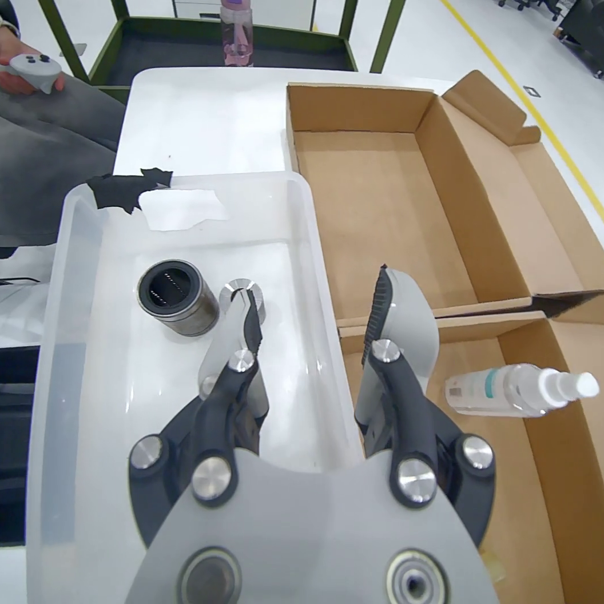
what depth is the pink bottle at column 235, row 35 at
634 millimetres
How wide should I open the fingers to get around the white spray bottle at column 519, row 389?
41 millimetres
